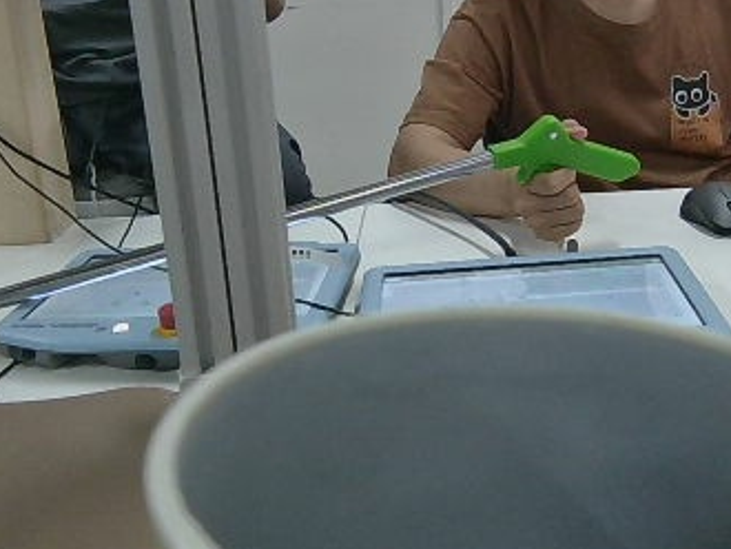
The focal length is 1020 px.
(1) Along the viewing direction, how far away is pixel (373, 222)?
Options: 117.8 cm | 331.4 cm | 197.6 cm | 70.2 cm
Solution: 117.8 cm
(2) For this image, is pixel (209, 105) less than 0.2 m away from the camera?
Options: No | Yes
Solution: No
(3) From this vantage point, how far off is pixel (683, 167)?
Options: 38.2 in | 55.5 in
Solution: 55.5 in
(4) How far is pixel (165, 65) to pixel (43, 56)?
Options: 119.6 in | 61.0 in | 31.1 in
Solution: 31.1 in
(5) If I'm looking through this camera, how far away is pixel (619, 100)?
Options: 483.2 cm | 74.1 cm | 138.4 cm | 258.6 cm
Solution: 138.4 cm
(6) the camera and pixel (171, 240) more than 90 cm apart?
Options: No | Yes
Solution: No
